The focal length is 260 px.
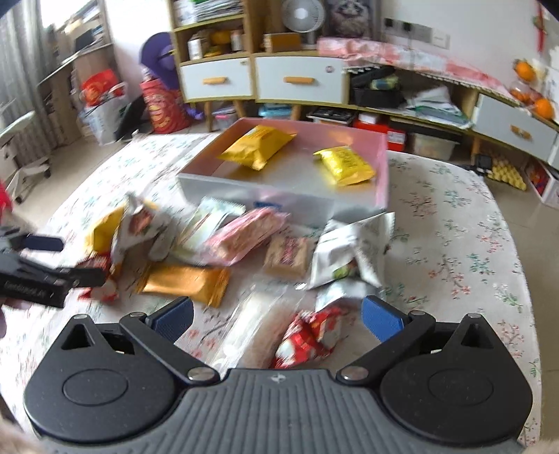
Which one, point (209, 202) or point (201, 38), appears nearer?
point (209, 202)

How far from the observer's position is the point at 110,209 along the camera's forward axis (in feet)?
1.174

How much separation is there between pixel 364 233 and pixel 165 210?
0.267 m

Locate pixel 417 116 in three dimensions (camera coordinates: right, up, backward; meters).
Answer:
(0.546, 0.471, -0.825)

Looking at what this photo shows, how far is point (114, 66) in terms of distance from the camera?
51.69 inches

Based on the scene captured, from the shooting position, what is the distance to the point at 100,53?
1171 millimetres

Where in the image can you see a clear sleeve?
(252, 322)

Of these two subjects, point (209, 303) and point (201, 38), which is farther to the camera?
point (201, 38)

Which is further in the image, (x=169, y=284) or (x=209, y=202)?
(x=209, y=202)

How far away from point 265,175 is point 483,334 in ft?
1.132

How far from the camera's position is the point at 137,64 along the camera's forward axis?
1270mm

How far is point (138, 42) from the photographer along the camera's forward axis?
1.143 m

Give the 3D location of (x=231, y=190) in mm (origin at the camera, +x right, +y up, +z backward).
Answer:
(-52, 53, -291)

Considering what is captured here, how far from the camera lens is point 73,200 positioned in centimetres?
39.4

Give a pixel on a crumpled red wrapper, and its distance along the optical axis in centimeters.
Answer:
(307, 337), 17.5 centimeters

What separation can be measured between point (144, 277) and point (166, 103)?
133.0cm

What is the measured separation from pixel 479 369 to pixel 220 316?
0.678ft

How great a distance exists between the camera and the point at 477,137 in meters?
0.775

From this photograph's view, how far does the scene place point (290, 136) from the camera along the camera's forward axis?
16.06 inches
